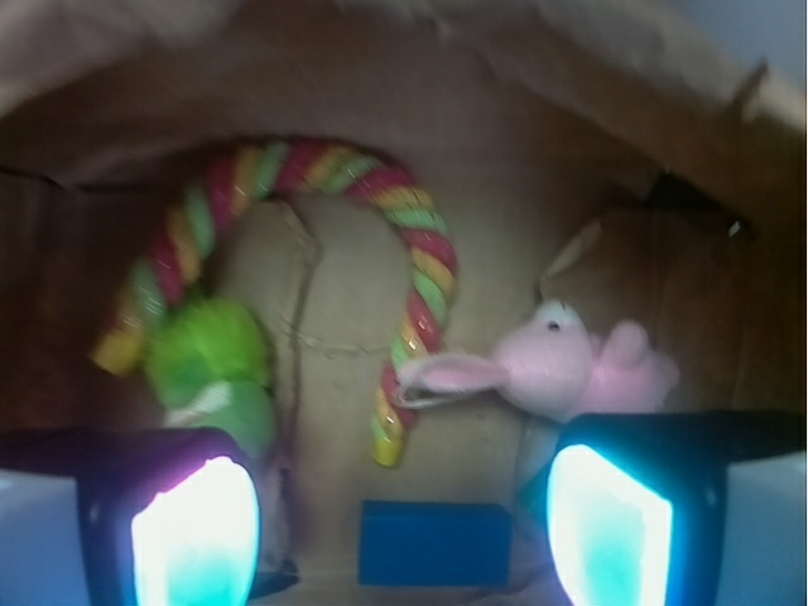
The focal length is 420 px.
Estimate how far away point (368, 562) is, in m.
0.17
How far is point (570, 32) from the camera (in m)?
0.07
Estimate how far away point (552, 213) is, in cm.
17.0
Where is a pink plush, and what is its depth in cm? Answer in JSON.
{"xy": [557, 371], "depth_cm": 13.7}
